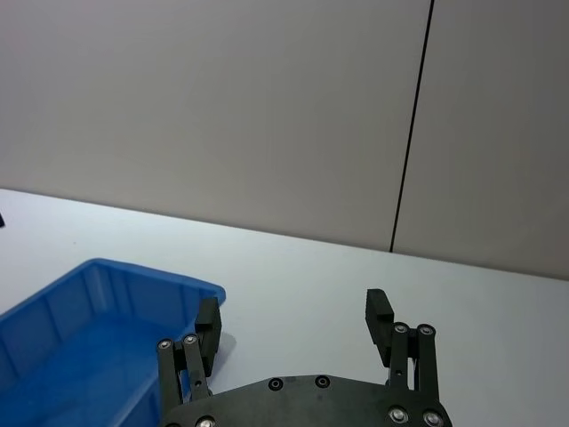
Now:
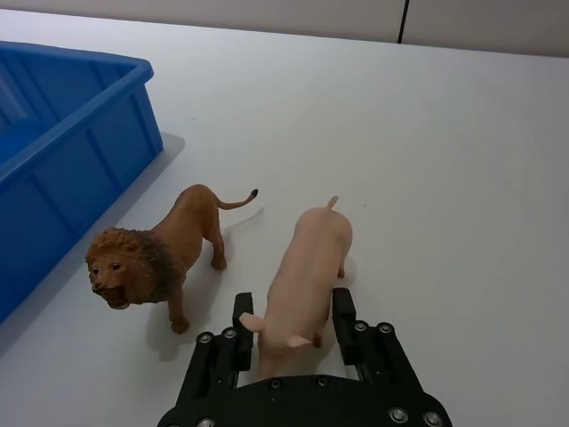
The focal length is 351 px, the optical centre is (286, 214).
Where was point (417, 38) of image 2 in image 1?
[404, 248]
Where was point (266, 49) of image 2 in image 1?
[290, 253]
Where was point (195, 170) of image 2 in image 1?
[246, 368]
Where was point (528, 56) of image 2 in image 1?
[488, 268]
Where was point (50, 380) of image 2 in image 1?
out of view
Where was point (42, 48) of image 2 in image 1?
[143, 269]
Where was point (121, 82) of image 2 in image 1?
hidden
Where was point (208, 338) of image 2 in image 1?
on the gripper
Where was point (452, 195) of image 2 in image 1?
[448, 399]
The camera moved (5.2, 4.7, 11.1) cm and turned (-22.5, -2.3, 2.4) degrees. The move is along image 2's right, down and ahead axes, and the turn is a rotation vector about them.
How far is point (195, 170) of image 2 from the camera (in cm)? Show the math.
Same point in image 1: (246, 368)
Lens distortion: small
Corrected for the turn = (246, 368) rotated by (22.5, 2.3, -2.4) degrees = (266, 222)
Disparity in x = 266 - 195 = 71 px
Pixels from centre = 266 - 286 = -20 px
Depth = (focal length × move right - pixels from centre × move ahead) / disparity = (351 × 5.2 - (-20) × 11.1) / 71 = (1825.2 - (-222)) / 71 = 2047.2 / 71 = 28.8 cm
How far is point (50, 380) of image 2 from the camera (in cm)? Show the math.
Same point in image 1: out of view, so can't triangulate
Depth by eye ≈ 17.2 cm
